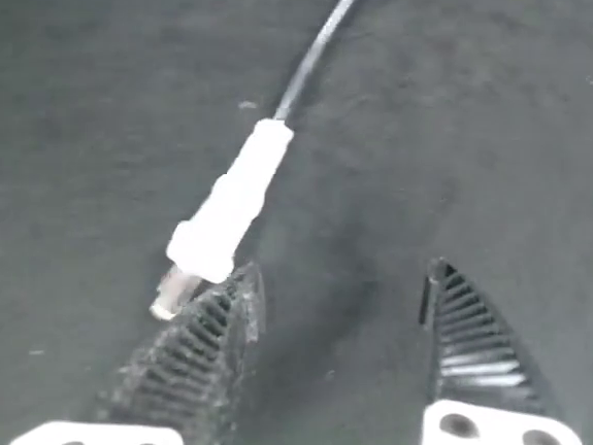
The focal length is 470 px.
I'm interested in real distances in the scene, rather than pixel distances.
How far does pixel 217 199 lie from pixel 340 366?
0.073 m

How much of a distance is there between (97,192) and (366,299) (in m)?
0.087

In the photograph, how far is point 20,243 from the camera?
11.3 centimetres

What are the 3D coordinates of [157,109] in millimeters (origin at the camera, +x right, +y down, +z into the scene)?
(-34, -27, 114)

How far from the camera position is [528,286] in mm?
176

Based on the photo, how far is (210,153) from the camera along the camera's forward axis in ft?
0.398

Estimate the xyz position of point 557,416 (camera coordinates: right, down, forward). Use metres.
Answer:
(0.044, 0.033, 0.079)

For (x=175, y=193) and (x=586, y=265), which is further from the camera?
(x=586, y=265)

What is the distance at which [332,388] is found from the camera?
0.159 meters

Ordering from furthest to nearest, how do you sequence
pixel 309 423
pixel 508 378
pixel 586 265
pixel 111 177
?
pixel 586 265
pixel 309 423
pixel 111 177
pixel 508 378

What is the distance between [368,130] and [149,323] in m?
0.082

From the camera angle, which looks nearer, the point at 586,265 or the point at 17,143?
the point at 17,143

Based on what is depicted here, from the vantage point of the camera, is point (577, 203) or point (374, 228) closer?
point (374, 228)

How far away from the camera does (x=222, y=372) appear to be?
0.309 ft

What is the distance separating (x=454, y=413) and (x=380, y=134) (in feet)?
0.270

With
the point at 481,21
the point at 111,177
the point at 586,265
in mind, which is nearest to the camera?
the point at 111,177

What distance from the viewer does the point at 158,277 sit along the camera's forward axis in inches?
4.98

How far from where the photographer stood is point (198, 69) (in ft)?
0.374

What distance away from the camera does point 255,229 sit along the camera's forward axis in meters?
0.132

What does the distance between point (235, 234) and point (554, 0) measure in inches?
4.73

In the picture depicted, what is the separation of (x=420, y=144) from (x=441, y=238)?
34 millimetres

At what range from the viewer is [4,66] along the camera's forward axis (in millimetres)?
101

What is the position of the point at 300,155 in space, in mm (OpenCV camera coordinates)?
(1, -19, 129)
